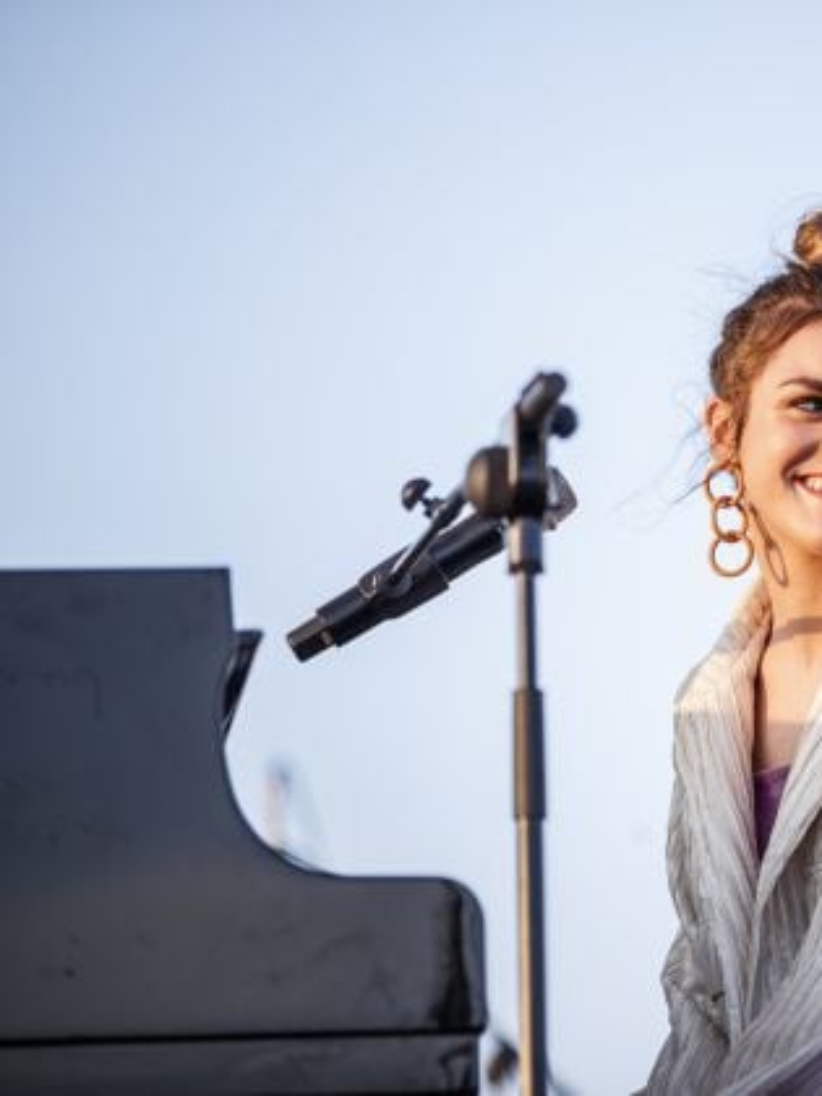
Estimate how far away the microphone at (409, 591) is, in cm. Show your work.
Edge pixels: (291, 650), (501, 523)
Physical size parallel to the image plane ≈ 26.1 cm
Size in the image = √((501 − 291)² + (650 − 523)²) = 245 px
Focal length ≈ 5260 px
Distance from the camera = focal length × physical size ÷ size in the image = 5260 × 26.1 ÷ 245 = 560.4 cm
